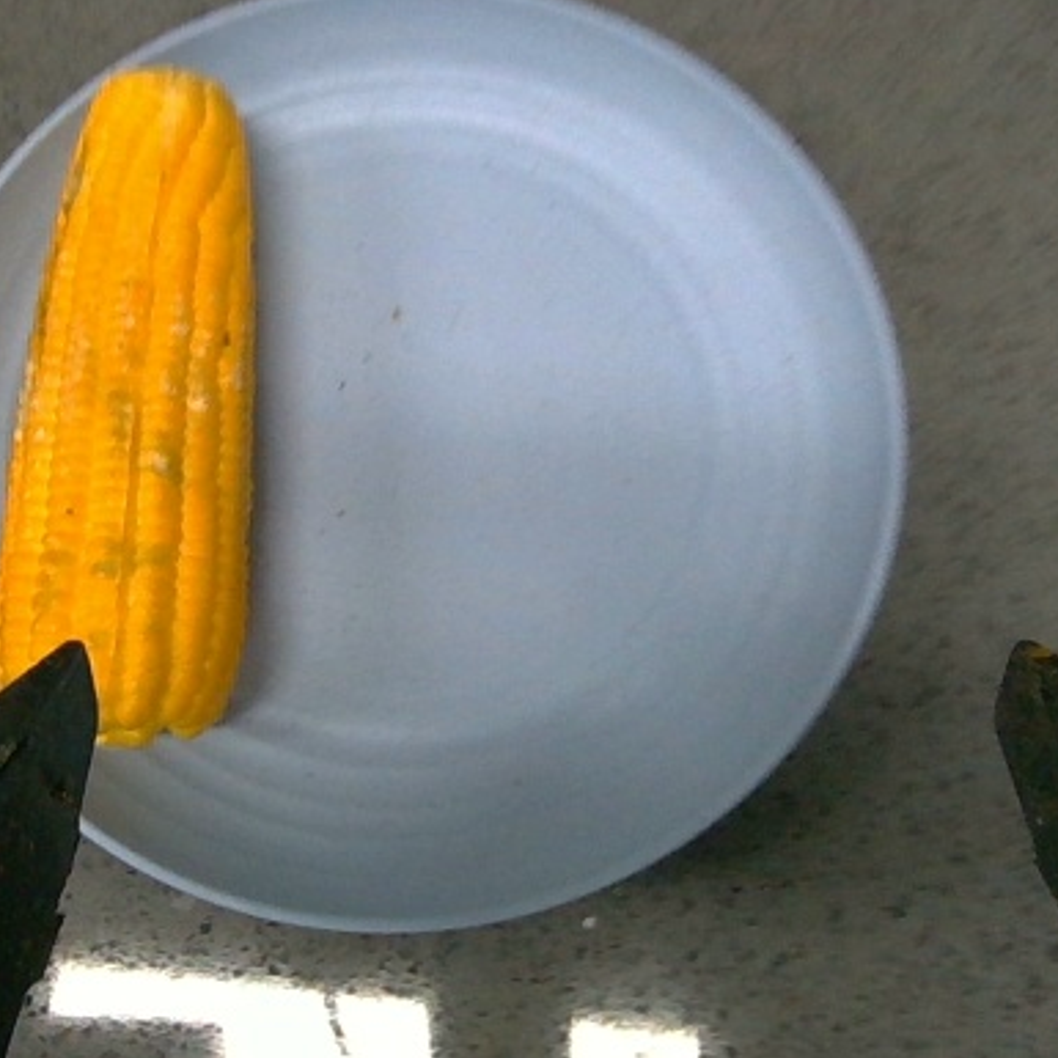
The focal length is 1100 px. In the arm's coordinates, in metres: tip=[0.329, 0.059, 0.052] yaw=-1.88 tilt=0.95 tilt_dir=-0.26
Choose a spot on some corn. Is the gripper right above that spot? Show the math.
Corn: pixel (125, 561)
Spot straight below the gripper: (508, 810)
Error right in the image ≈ -0.074 m
Error up in the image ≈ 0.042 m
Image right, in the arm's axes = (cos(yaw), sin(yaw)) = (cos(-1.88), sin(-1.88)) = (-0.304, -0.953)
Image up, in the arm's axes = (-sin(yaw), cos(yaw)) = (0.953, -0.304)
Move = error right × image right + error up × image up = -0.074 × (-0.304, -0.953) + 0.042 × (0.953, -0.304) = (0.063, 0.058) m
Goal = tip + move = (0.329, 0.059) + (0.063, 0.058) = (0.392, 0.117) m
Length of the move = √(0.063² + 0.058²) = 0.086 m
Lined up (within 0.02 m)? 0.086 ≥ 0.02, so no
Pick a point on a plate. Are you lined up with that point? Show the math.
Plate: pixel (583, 386)
Spot straight below the gripper: (508, 810)
Error right in the image ≈ 0.020 m
Error up in the image ≈ 0.100 m
Image right, in the arm's axes = (cos(yaw), sin(yaw)) = (cos(-1.88), sin(-1.88)) = (-0.304, -0.953)
Image up, in the arm's axes = (-sin(yaw), cos(yaw)) = (0.953, -0.304)
Move = error right × image right + error up × image up = 0.020 × (-0.304, -0.953) + 0.100 × (0.953, -0.304) = (0.089, -0.049) m
Goal = tip + move = (0.329, 0.059) + (0.089, -0.049) = (0.418, 0.010) m
Length of the move = √(0.089² + (-0.049)²) = 0.102 m
Lined up (within 0.02 m)? 0.102 ≥ 0.02, so no
